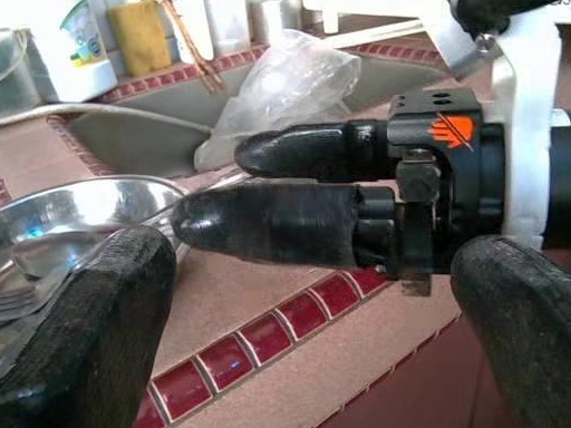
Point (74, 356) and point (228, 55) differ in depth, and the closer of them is point (74, 356).
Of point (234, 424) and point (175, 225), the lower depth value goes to point (175, 225).
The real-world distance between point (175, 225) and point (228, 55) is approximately 22.8 inches.
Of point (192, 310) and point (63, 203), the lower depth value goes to point (192, 310).
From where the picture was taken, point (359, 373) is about 9.1 inches away.
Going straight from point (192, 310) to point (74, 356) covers 5.7 inches.
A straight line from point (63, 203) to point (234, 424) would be 6.4 inches long.
